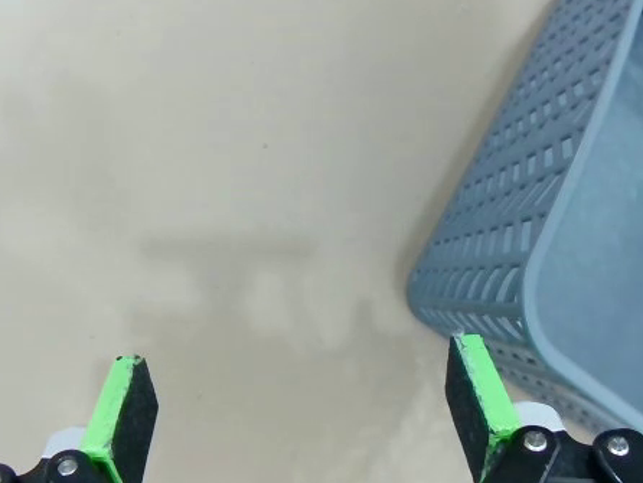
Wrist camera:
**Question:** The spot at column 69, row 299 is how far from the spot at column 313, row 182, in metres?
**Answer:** 0.132m

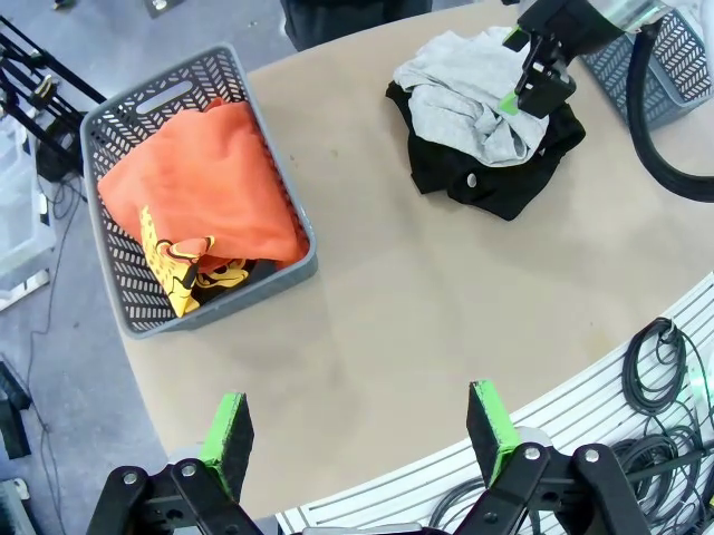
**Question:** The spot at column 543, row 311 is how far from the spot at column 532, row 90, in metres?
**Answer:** 0.293m

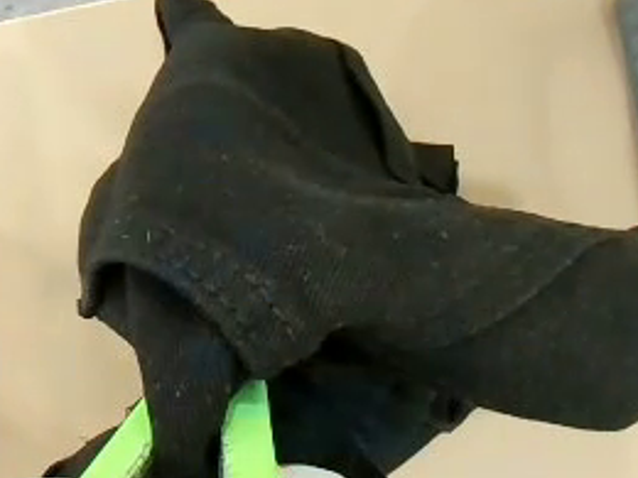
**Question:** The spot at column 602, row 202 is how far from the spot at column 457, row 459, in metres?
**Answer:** 0.195m

